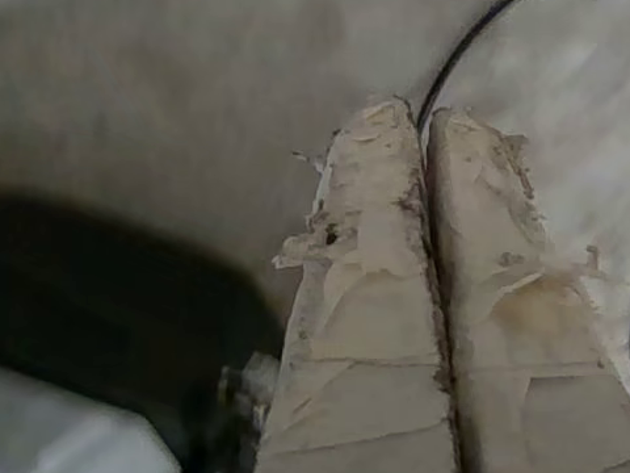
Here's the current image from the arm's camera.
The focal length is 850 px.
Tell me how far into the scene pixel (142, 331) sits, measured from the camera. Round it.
38 cm
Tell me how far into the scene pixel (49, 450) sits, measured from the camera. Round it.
34 cm
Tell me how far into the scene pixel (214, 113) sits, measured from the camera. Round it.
53 cm
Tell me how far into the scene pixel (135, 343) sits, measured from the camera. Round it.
37 cm
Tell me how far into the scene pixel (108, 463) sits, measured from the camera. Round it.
35 cm
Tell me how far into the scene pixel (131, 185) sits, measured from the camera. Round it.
56 cm
